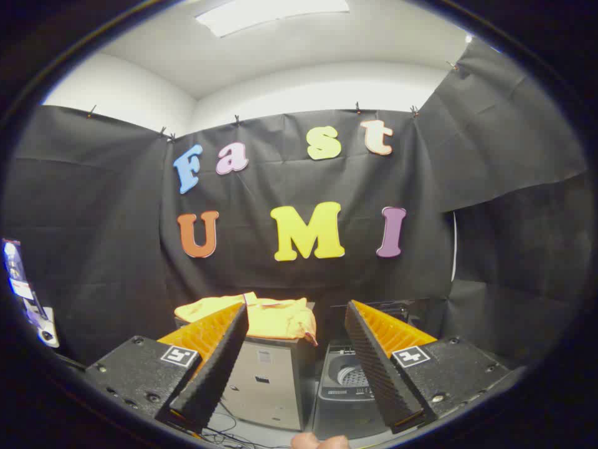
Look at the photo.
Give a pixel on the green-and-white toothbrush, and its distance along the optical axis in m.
No green-and-white toothbrush in view.

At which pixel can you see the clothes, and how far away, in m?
(270, 317), 0.515 m

